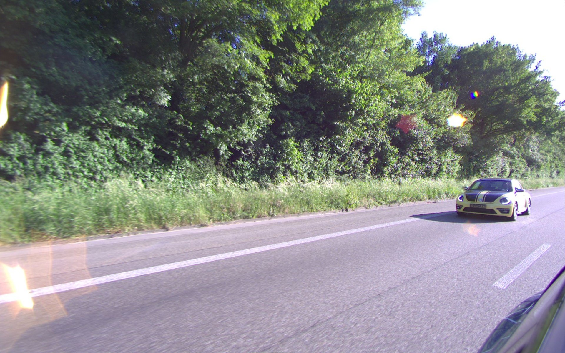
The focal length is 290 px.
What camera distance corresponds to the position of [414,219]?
976cm

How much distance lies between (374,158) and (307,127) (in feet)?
25.1

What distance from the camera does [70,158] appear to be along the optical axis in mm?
8980

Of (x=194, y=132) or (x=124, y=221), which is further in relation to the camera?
(x=194, y=132)

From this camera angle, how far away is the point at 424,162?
24.3m

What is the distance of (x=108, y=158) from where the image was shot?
9954 millimetres

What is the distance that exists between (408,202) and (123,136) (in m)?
14.3

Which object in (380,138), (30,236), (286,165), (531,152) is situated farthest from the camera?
(531,152)

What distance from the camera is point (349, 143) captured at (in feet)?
61.1

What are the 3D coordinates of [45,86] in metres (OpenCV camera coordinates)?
(-7.33, -2.64, 9.18)

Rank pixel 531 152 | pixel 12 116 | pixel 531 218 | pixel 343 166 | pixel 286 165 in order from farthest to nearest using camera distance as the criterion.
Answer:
pixel 531 152 > pixel 343 166 > pixel 286 165 > pixel 531 218 > pixel 12 116

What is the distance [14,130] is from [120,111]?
2.89 m

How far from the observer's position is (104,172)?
9.68 metres

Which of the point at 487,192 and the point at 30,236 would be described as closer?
the point at 30,236

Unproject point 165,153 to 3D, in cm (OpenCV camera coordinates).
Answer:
(-450, -75, 1164)

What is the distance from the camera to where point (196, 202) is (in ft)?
28.0

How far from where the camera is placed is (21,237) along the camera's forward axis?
596cm

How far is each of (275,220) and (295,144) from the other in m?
6.56

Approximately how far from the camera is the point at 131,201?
7110 millimetres

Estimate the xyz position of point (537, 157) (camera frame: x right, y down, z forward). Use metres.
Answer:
(45.06, -2.64, 50.85)

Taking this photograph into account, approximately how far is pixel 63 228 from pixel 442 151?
2793cm

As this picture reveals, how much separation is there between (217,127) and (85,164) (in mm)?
4937

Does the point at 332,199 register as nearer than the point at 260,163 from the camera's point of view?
Yes
